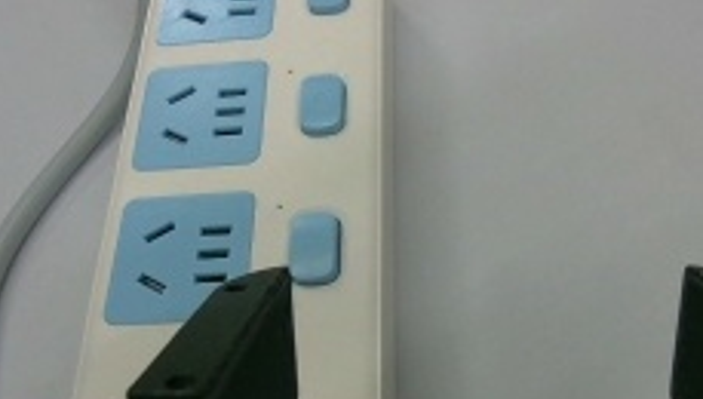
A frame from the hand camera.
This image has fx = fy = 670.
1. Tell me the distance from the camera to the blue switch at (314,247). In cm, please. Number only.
16.0
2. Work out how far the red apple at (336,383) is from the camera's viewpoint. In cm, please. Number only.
not in the image
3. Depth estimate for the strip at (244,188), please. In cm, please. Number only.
17.3
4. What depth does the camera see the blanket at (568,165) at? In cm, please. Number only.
blanket not found
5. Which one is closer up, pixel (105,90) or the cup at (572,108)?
cup not visible
